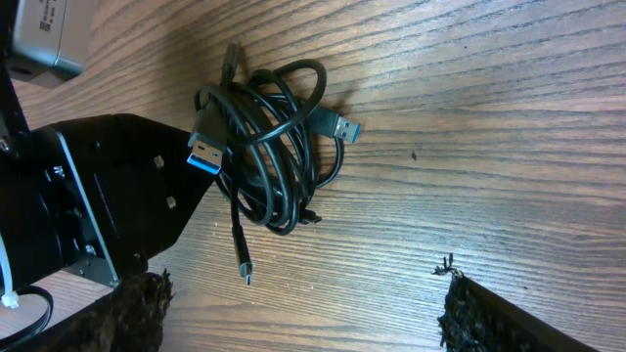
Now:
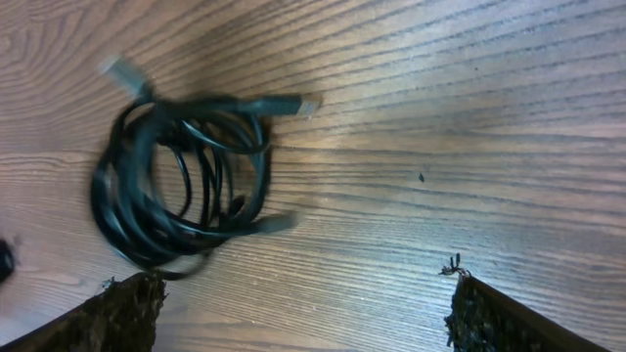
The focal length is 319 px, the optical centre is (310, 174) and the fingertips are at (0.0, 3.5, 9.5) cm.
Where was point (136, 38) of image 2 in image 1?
[129, 24]
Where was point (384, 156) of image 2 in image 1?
[378, 136]
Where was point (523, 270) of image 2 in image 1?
[512, 242]
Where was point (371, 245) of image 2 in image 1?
[366, 224]
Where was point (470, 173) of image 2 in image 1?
[461, 150]
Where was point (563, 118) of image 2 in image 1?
[549, 94]
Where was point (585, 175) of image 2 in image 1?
[569, 148]
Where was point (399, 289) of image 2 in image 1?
[394, 266]
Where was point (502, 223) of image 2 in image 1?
[491, 197]
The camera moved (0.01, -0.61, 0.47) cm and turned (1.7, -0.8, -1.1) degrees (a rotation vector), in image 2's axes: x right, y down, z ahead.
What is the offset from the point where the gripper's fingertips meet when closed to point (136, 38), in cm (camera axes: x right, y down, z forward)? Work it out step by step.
Match in image 1: (129, 24)
Lens distortion: small
Corrected for the turn = (129, 24) rotated by (-1.7, 0.8, 1.1) degrees = (140, 33)
Parallax in y = 33 - 38 = -5 px, too small to triangulate
Estimated depth ≈ 25.2 cm
Right of the camera ≈ -13.9 cm
Down from the camera ≈ -10.9 cm
Offset = (right, down, depth) - fingertips = (-13.9, -10.9, 25.2) - (0.0, 3.5, 9.5) = (-13.9, -14.4, 15.7) cm
If I closed now, would that point be between the fingertips? no
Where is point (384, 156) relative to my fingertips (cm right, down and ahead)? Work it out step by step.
Match in image 1: (378, 136)
Lens distortion: small
Corrected for the turn = (378, 136) rotated by (-1.7, 0.8, 1.1) degrees = (383, 147)
Parallax in y = 147 - 156 = -9 px, too small to triangulate
Estimated depth ≈ 19.2 cm
Right of the camera = (x - centre x) * depth / focal length = (384 - 310) * 19.2 / 319 = 4.5 cm
Down from the camera = (y - centre y) * depth / focal length = (156 - 174) * 19.2 / 319 = -1.1 cm
Offset = (right, down, depth) - fingertips = (4.5, -1.1, 19.2) - (0.0, 3.5, 9.5) = (4.5, -4.6, 9.7) cm
If I closed now, would that point be between the fingertips? no
